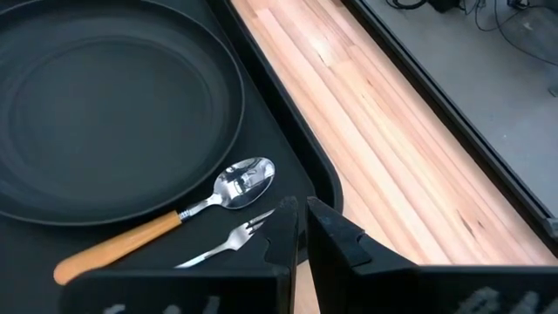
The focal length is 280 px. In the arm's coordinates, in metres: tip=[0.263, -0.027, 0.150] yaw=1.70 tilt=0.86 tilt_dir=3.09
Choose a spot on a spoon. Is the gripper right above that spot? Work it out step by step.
Spoon: at (242, 182)
Spot straight below the gripper: (251, 262)
Gap right in the image ≈ -0.013 m
Gap up in the image ≈ 0.064 m
Image right, in the arm's axes = (cos(yaw), sin(yaw)) = (cos(1.70), sin(1.70)) = (-0.129, 0.992)
Image up, in the arm's axes = (-sin(yaw), cos(yaw)) = (-0.992, -0.129)
Move = gap right * image right + gap up * image up = -0.013 * (-0.129, 0.992) + 0.064 * (-0.992, -0.129) = (-0.062, -0.021) m
Goal = tip + move = (0.263, -0.027) + (-0.062, -0.021) = (0.201, -0.048) m
Length of the move = sqrt((-0.062)^2 + (-0.021)^2) = 0.065 m
Lined up (within 0.02 m)? 0.065 >= 0.02, so no
